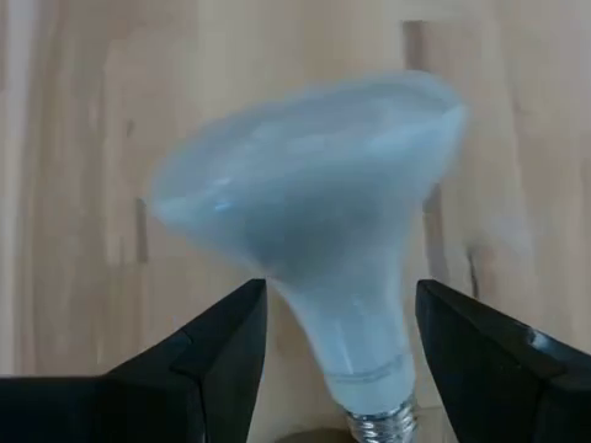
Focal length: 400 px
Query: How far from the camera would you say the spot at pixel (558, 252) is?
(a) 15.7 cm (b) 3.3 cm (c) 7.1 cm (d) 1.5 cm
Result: a
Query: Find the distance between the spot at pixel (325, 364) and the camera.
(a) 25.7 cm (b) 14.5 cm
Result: b
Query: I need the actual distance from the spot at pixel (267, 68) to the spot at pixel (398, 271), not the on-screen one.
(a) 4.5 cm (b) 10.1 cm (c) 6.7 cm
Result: b
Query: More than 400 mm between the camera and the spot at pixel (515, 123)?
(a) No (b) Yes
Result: a
